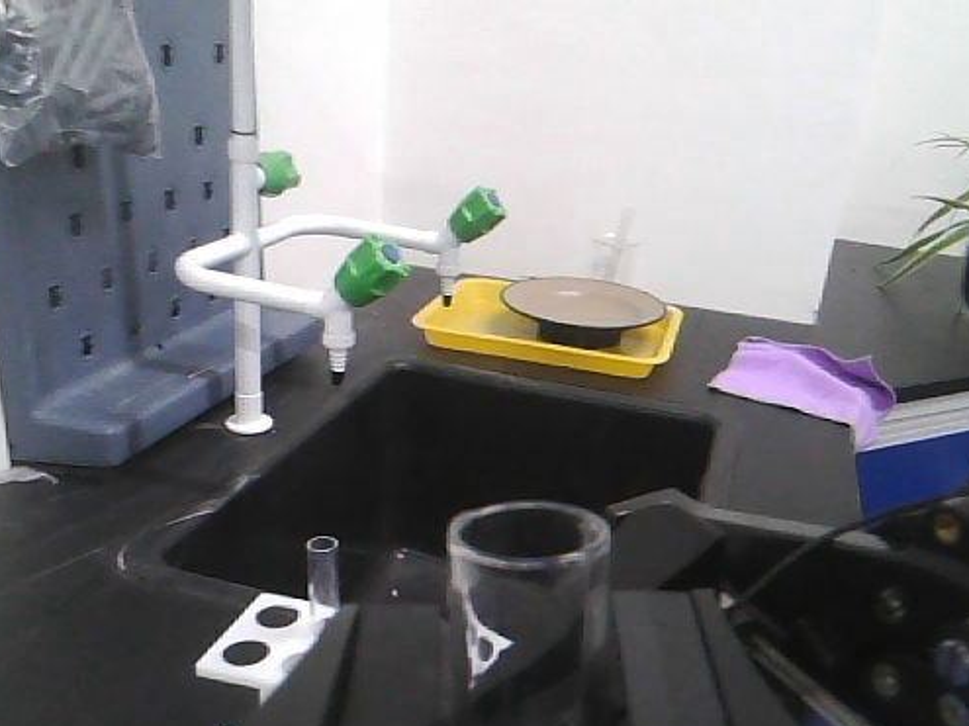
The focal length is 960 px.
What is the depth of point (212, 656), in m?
0.495
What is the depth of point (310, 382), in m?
1.087
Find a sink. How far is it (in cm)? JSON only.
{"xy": [506, 451], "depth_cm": 115.5}
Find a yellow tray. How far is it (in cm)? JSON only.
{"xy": [543, 351], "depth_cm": 119.6}
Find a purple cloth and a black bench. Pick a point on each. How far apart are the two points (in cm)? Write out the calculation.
Purple cloth: at (801, 378), depth ≈ 121.0 cm
Black bench: at (34, 648), depth ≈ 63.2 cm
Offset in the image plane ≈ 69.7 cm
Depth offset = 121.0 - 63.2 = 57.8 cm
Distance = √(offset in the image plane² + depth offset²) = √(69.7² + 57.8²) = 90.5 cm
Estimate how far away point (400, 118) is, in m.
1.516
